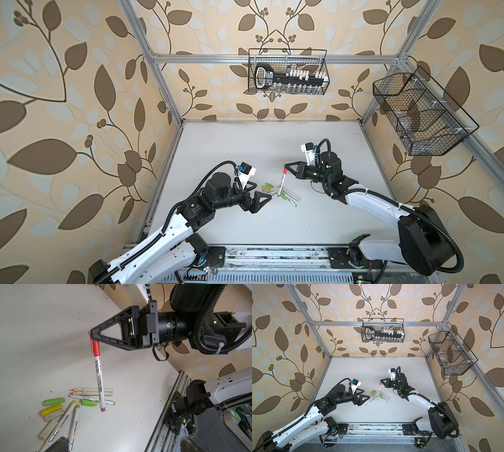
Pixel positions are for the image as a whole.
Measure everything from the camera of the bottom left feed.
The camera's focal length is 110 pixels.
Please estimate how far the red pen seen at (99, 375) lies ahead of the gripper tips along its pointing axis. 4.7 inches
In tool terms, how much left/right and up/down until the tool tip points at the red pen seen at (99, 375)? left 1.7 inches, then up 0.1 inches
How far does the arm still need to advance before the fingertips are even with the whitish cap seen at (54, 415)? 5.4 inches
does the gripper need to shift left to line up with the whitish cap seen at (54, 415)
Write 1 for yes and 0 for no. 1
